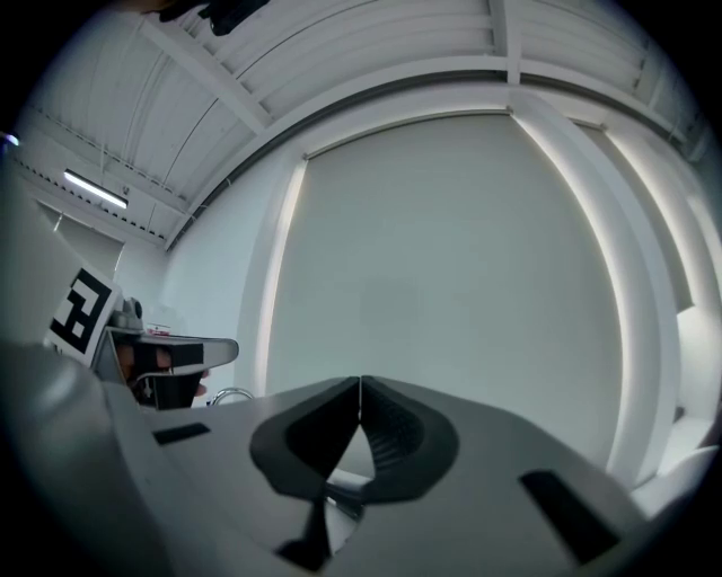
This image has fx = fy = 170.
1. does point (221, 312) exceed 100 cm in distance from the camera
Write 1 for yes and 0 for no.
0
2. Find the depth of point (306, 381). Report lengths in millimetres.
roughly 586 mm
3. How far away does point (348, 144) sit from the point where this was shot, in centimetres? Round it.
roughly 93 cm
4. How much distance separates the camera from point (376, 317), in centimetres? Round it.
roughly 56 cm
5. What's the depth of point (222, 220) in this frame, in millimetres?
roughly 1025 mm
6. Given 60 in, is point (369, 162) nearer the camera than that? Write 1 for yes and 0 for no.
1
